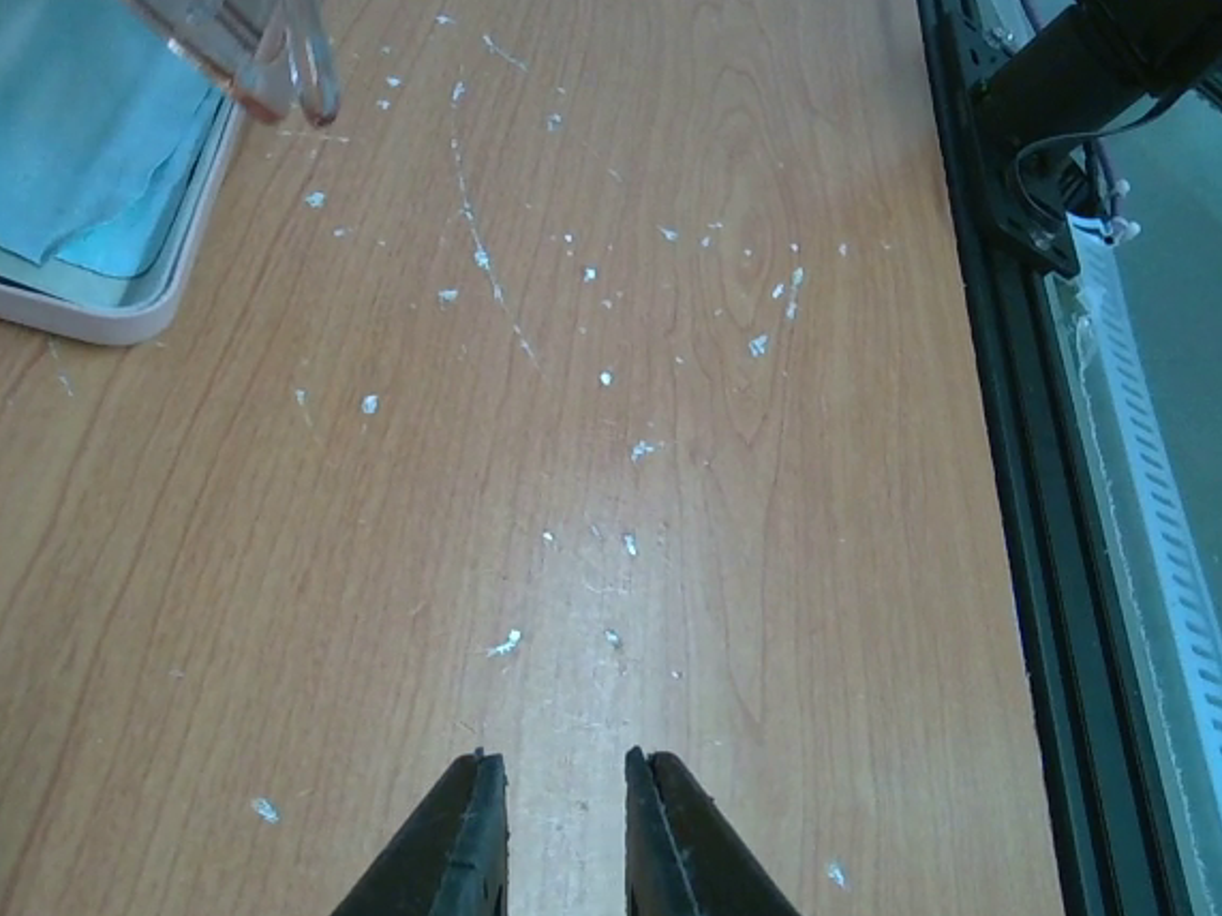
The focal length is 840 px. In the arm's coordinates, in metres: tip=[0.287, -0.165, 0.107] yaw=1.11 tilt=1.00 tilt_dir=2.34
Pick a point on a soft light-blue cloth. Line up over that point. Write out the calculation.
Soft light-blue cloth: pixel (41, 123)
Going straight down, the gripper lands at: (347, 866)
Error right in the picture ≈ -0.097 m
Error up in the picture ≈ 0.162 m
Picture right, in the arm's axes = (cos(yaw), sin(yaw)) = (cos(1.11), sin(1.11)) = (0.445, 0.896)
Picture up, in the arm's axes = (-sin(yaw), cos(yaw)) = (-0.896, 0.445)
Move = error right * picture right + error up * picture up = -0.097 * (0.445, 0.896) + 0.162 * (-0.896, 0.445) = (-0.188, -0.015) m
Target = tip + move = (0.287, -0.165) + (-0.188, -0.015) = (0.099, -0.180) m
Length of the move = sqrt((-0.188)^2 + (-0.015)^2) = 0.189 m
Lined up before the move (within 0.02 m)? 0.189 >= 0.02, so no
